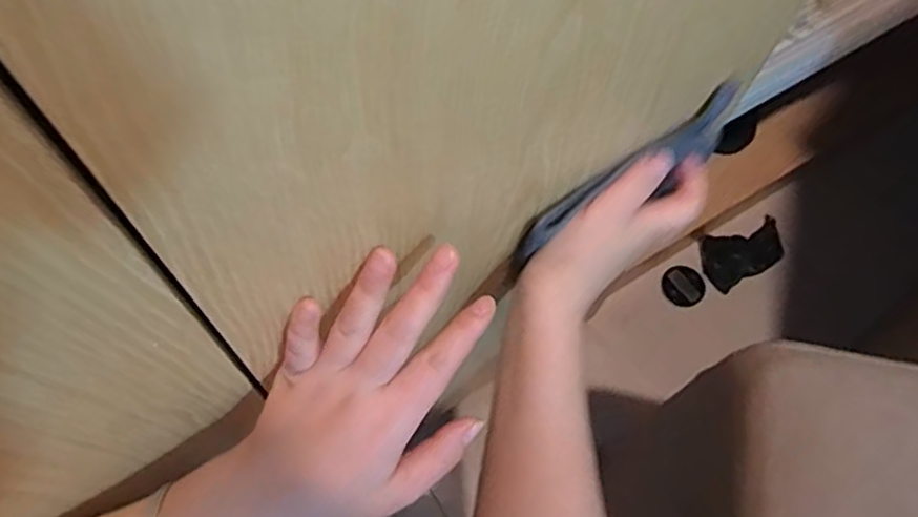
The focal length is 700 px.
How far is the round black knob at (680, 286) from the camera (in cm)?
94.5
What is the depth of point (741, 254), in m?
0.956
